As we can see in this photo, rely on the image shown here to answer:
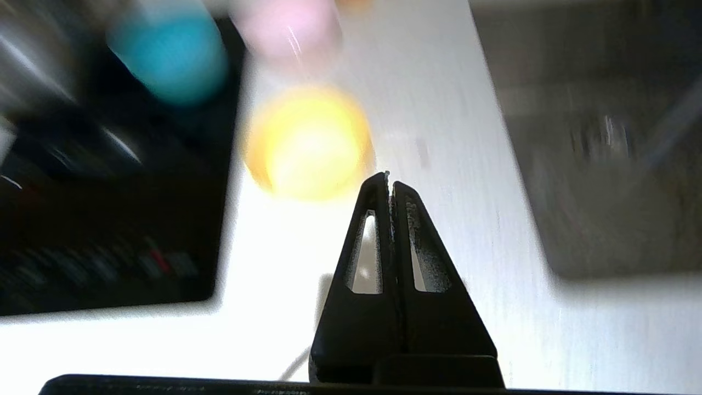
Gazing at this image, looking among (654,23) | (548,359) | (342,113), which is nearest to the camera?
(548,359)

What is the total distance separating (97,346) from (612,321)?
17.40 inches

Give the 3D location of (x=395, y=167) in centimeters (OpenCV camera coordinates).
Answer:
(4.2, -3.9, 36.9)

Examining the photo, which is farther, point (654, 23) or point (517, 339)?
point (654, 23)

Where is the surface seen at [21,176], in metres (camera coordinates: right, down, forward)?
(-0.402, -0.037, 0.430)

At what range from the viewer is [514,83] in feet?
2.023

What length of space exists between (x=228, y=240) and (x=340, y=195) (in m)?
0.119

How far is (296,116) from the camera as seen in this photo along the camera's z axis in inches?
15.29

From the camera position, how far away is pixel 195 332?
0.316 meters

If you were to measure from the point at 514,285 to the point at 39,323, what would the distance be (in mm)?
445

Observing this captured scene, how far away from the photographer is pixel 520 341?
290 millimetres

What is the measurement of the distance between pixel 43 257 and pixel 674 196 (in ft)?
2.719

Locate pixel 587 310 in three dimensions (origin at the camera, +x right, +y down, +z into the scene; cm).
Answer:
(18.9, 8.5, 29.2)

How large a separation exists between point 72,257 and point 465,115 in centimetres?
43.9

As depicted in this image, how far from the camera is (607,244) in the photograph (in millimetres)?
519

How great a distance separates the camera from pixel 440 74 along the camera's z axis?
1.371 feet

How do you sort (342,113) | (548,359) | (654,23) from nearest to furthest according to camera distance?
(548,359) < (342,113) < (654,23)

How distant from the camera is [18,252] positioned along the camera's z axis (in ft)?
1.264

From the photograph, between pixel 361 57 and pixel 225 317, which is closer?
pixel 225 317

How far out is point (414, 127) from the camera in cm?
38.7

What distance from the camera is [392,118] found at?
39.6 cm

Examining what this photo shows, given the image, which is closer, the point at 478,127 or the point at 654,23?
the point at 478,127

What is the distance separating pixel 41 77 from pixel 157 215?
10.63 inches
